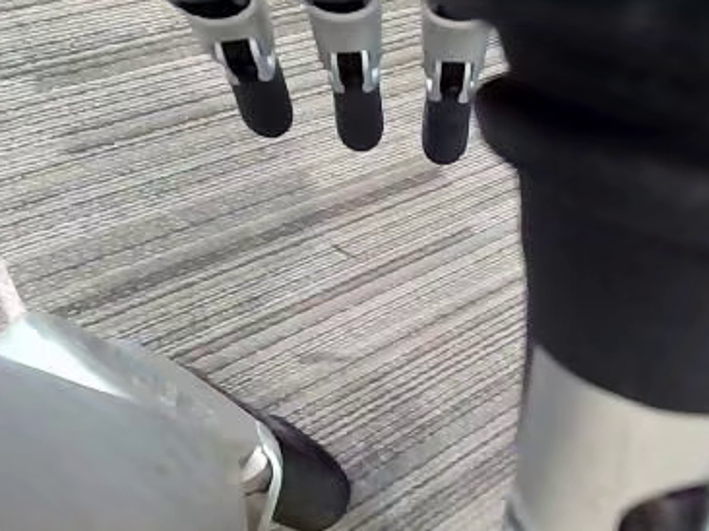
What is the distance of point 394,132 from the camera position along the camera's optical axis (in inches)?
23.15

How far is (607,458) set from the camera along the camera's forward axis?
84 millimetres

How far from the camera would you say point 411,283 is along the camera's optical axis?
56.5 centimetres

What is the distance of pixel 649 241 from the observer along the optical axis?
0.061 metres

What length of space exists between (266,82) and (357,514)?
44.8 cm

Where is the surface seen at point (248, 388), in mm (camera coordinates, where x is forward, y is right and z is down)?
(513, -87, 104)

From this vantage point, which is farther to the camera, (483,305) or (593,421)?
(483,305)

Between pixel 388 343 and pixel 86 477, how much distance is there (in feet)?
1.321

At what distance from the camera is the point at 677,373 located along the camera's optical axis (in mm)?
71

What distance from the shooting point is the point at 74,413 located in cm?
17.3

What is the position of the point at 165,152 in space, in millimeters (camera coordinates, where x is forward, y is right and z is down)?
(530, -161, -99)

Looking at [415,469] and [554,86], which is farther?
[415,469]

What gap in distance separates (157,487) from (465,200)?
46.3 centimetres

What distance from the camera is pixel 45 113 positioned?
51.3cm

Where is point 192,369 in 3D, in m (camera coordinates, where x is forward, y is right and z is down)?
(0.506, -0.131, 0.085)

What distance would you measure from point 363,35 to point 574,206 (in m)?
0.092

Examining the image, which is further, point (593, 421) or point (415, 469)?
point (415, 469)

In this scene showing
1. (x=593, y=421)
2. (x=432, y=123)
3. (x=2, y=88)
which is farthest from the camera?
(x=2, y=88)

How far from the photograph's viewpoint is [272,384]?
1.699 ft

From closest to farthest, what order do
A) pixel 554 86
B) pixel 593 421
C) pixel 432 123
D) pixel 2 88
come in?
pixel 554 86 → pixel 593 421 → pixel 432 123 → pixel 2 88

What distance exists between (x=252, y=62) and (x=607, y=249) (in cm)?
11.0

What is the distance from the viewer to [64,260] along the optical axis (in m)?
0.497

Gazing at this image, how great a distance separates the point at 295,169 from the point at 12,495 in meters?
0.444
